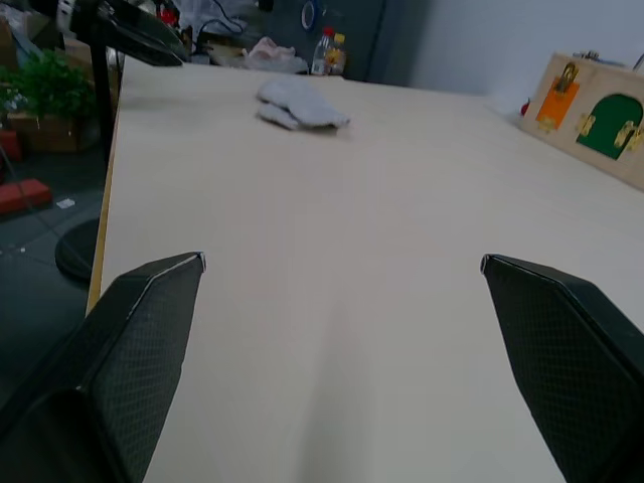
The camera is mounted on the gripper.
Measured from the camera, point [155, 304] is 2.9 inches away.
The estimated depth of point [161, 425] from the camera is 2.9 inches.
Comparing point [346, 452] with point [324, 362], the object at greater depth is point [324, 362].
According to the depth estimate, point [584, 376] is 2.5 inches from the camera.
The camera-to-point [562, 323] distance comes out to 2.8 inches.
